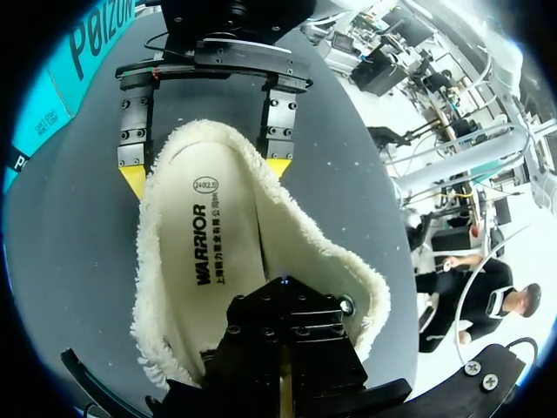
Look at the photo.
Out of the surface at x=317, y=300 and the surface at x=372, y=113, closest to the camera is the surface at x=317, y=300.
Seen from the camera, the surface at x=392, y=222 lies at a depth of 0.22 metres.
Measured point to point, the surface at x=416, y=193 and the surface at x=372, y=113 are 1.15 metres apart.
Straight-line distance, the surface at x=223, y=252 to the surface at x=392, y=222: 0.21 metres.
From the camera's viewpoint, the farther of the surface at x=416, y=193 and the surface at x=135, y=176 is the surface at x=416, y=193.
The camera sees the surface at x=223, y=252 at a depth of 0.11 metres.
